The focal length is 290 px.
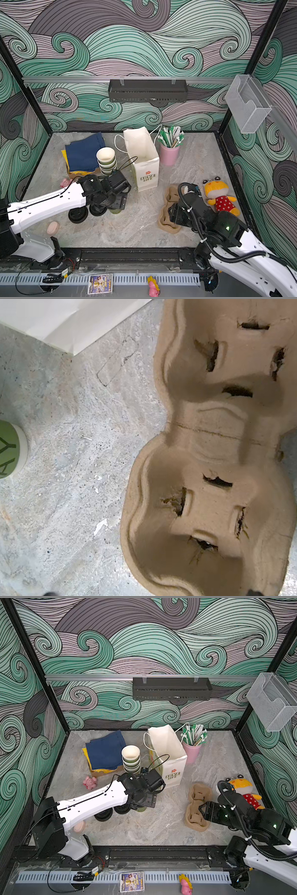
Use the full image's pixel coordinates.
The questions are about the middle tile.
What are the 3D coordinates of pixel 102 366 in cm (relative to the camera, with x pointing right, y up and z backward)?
(-4.9, 8.1, -30.6)

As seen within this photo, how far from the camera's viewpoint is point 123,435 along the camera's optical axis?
0.292 metres

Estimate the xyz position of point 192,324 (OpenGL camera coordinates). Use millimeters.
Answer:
(30, 79, -195)

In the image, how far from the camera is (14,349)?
0.362 metres

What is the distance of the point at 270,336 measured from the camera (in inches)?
7.91

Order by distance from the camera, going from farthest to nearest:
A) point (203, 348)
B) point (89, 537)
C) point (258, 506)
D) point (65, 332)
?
point (89, 537) → point (65, 332) → point (203, 348) → point (258, 506)

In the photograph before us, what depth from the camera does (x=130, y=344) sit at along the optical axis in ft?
0.958

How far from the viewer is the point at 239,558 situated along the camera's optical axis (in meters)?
0.205

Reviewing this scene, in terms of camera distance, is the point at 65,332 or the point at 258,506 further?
the point at 65,332

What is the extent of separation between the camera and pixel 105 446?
0.301 metres

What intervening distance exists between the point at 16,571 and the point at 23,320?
27.0 cm

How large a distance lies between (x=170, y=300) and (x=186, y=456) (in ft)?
0.323

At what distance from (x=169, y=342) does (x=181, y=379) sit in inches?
0.98

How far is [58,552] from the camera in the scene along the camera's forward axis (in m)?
0.324

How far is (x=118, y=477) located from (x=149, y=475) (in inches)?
4.00

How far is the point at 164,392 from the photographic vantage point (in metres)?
0.189

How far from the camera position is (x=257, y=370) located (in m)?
0.204

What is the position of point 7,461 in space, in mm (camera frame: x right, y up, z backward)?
(-156, -14, -319)

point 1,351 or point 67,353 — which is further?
point 1,351

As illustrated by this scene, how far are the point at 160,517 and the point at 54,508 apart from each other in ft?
0.542

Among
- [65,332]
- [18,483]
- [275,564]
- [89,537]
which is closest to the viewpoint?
[275,564]

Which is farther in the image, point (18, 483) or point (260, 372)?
point (18, 483)

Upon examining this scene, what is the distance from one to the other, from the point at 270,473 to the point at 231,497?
0.053m
